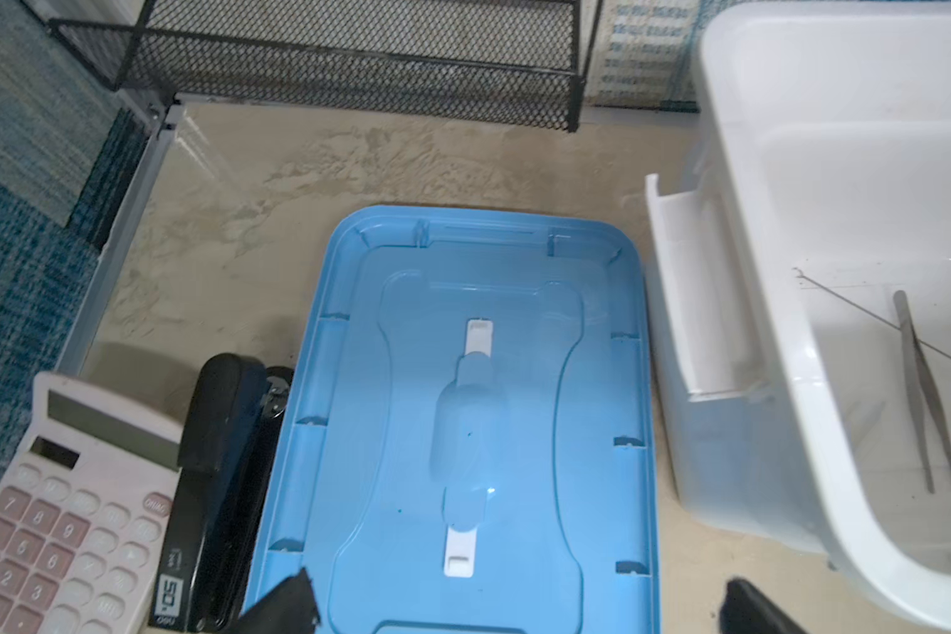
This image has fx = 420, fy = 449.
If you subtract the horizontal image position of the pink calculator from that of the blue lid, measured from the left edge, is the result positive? yes
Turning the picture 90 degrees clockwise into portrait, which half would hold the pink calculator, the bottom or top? top
